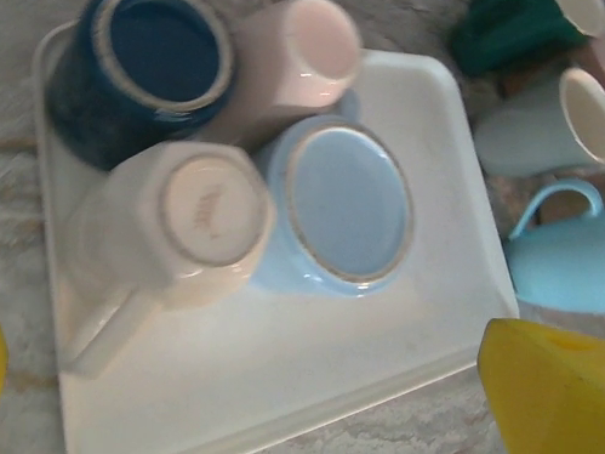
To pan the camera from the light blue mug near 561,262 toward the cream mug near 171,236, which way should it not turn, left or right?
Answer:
Right.
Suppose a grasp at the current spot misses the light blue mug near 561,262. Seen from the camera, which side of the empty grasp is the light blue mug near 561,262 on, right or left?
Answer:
Right.
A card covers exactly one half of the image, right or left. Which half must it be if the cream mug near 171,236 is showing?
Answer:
Right.
